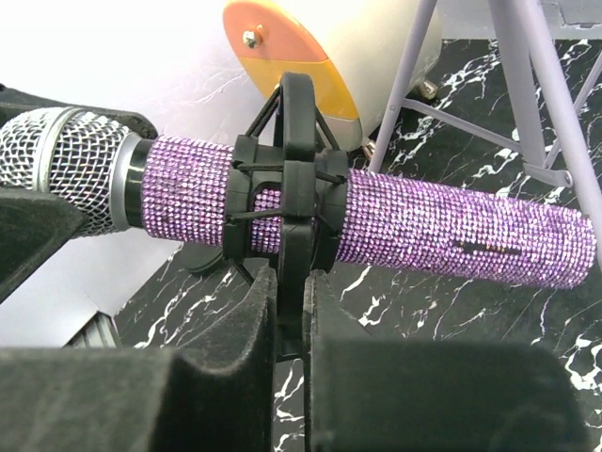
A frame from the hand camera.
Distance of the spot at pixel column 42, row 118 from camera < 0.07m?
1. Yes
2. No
2
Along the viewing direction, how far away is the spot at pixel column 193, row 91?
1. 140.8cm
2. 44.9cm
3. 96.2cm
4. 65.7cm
4
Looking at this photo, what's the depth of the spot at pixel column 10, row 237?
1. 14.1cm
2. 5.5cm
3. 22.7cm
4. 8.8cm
1
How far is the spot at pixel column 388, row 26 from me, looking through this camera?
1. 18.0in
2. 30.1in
1
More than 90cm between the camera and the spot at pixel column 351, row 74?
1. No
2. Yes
1
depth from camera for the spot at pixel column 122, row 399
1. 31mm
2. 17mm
1
